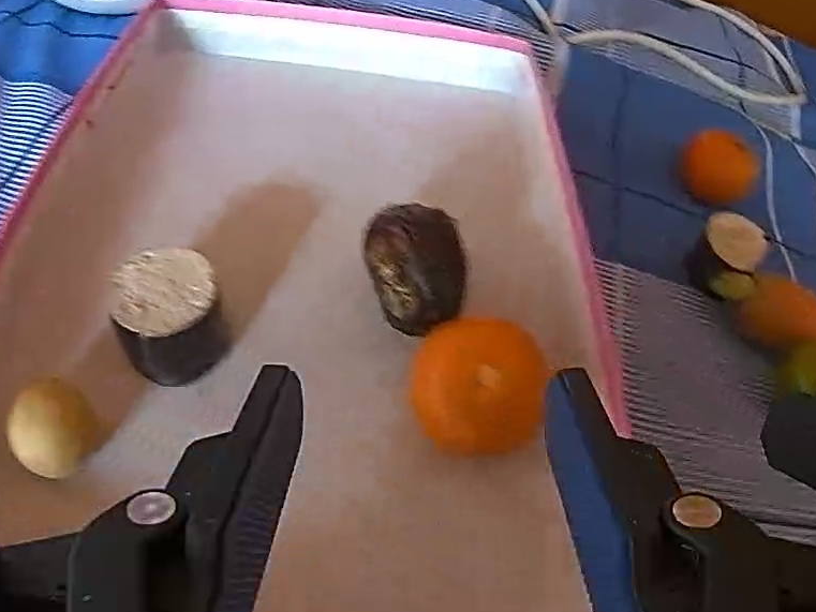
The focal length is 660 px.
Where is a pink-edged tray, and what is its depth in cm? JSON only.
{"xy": [554, 169], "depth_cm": 24.9}
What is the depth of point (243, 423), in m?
0.095
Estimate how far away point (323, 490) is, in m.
0.170
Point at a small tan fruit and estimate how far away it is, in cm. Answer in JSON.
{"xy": [50, 428], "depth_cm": 14.6}
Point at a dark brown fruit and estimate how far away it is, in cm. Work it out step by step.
Position in the image: (413, 266)
Endpoints: (371, 282), (465, 251)
Span in pixels = √((465 - 371)² + (282 - 251)²) = 99 px
Actual span ≈ 2.9 cm
Distance from the camera = focal length · actual span / span in pixels = 660 · 2.9 / 99 = 19.3 cm
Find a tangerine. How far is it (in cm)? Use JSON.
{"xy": [476, 385], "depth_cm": 17.0}
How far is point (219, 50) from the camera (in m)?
0.307
